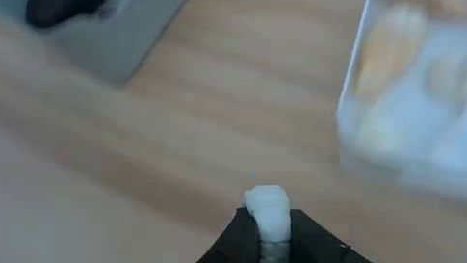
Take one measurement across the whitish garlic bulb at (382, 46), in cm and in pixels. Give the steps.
Physical span: about 4.2 cm
Edges: (367, 35), (408, 67)
Apparent span = sqrt((408 - 367)^2 + (67 - 35)^2) = 52 px
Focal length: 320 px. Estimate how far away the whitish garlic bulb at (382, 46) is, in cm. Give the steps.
Depth = focal length * physical span / apparent span = 320 * 4.2 / 52 = 25.8 cm
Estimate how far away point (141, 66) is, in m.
0.289
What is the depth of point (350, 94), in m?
0.244
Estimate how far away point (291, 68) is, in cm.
26.2
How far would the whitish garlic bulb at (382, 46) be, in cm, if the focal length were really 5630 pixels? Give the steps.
Depth = focal length * physical span / apparent span = 5630 * 4.2 / 52 = 454.7 cm
